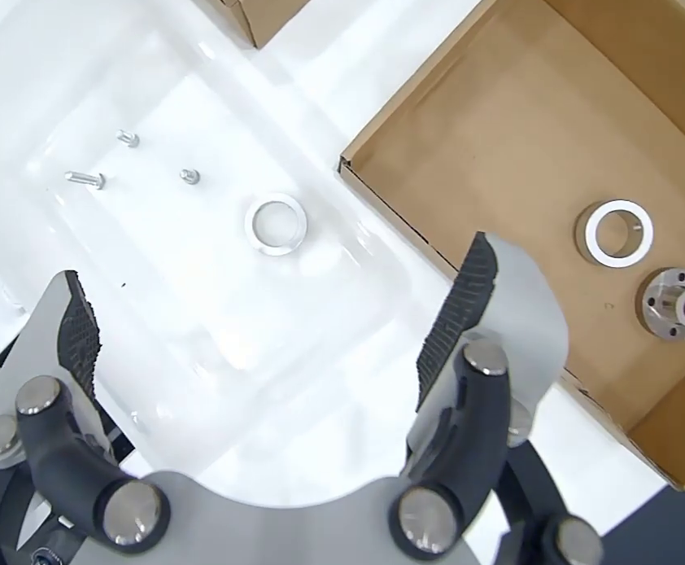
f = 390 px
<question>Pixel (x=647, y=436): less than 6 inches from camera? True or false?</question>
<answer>false</answer>
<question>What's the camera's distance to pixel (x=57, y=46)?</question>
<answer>11.3 inches</answer>
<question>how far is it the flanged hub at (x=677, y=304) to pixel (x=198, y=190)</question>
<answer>14.9 inches</answer>
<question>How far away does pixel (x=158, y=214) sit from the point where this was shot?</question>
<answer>12.2 inches</answer>
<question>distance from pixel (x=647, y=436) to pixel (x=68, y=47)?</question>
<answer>22.5 inches</answer>
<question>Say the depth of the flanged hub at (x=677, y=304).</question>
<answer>12.1 inches</answer>
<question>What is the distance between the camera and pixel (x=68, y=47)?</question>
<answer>11.3 inches</answer>
